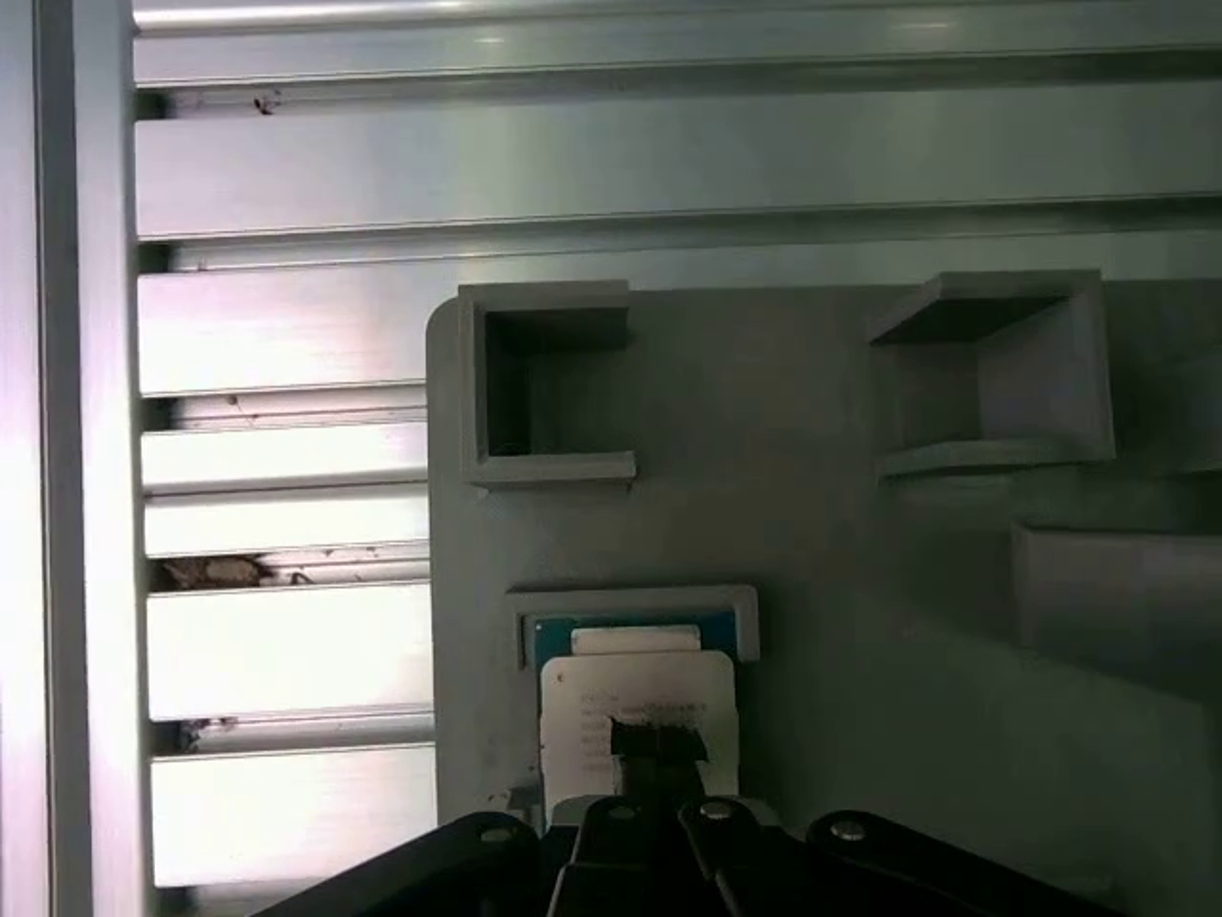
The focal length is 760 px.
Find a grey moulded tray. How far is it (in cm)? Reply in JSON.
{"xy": [990, 362], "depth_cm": 17.8}
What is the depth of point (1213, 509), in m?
0.185
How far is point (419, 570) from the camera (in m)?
0.186
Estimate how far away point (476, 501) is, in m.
0.180
